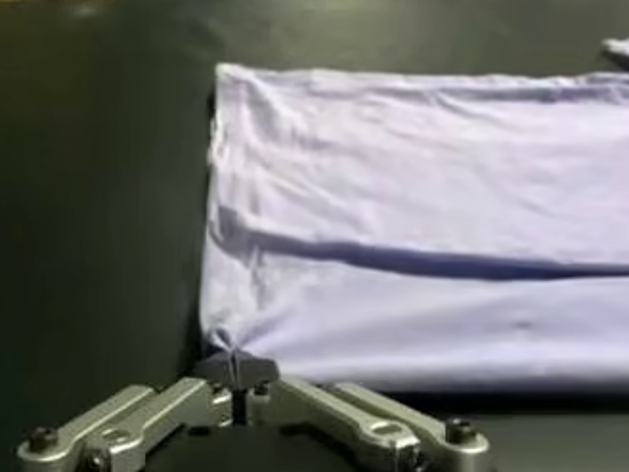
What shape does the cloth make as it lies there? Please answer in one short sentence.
The visible part of the cloth is roughly rectangular.
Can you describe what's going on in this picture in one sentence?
A metal gripper is pinching the corner of a pale lavender piece of fabric that lies on a dark surface.
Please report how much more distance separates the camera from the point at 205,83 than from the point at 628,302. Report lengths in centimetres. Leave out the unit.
17.5
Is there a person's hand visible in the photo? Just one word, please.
No
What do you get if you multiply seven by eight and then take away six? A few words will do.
You get fifty.
